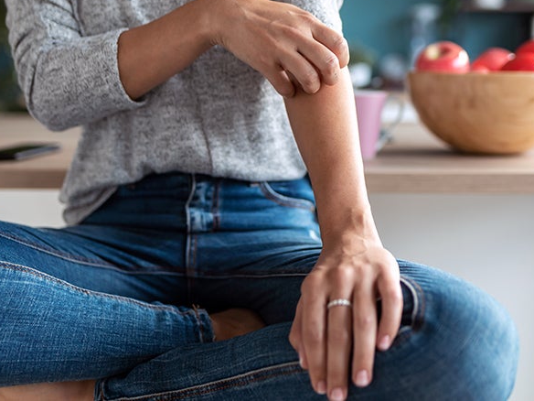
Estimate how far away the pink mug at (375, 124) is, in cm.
127.1
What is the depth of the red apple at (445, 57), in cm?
137.4
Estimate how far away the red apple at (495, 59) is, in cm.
137.9
